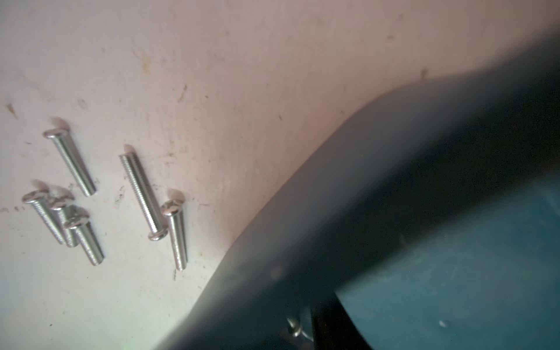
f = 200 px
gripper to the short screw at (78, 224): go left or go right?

left

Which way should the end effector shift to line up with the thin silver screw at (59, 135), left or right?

left

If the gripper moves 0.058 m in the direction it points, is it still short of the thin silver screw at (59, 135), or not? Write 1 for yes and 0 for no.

0

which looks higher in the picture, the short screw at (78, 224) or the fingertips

the short screw at (78, 224)

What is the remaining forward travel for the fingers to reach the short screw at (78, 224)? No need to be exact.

1 in

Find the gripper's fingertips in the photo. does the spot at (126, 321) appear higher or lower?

lower

